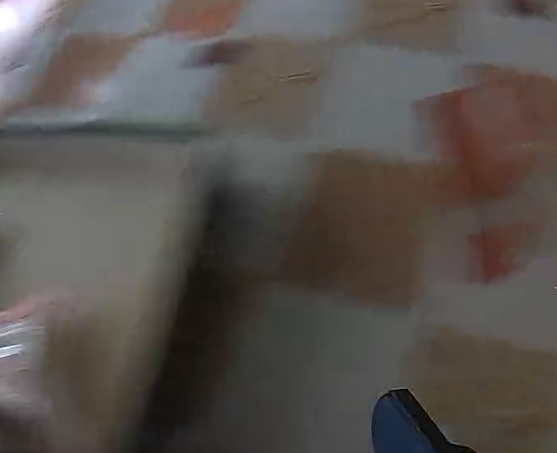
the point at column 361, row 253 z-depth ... 19 cm
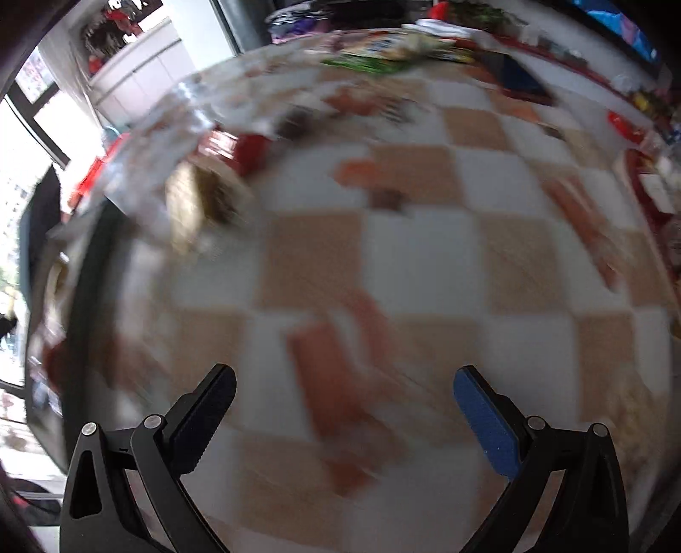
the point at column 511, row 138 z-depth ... 16 cm
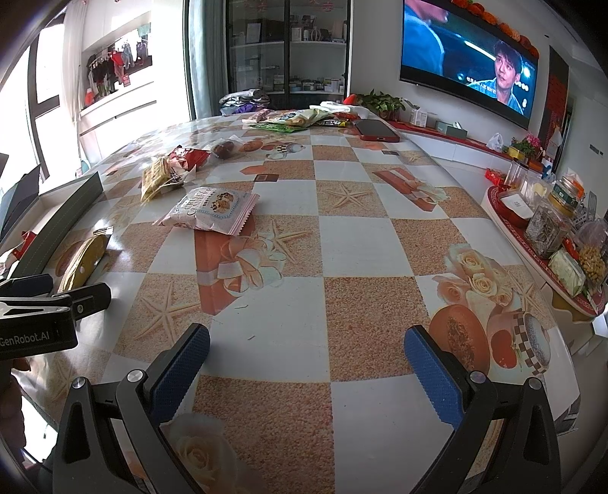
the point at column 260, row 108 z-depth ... 128 cm
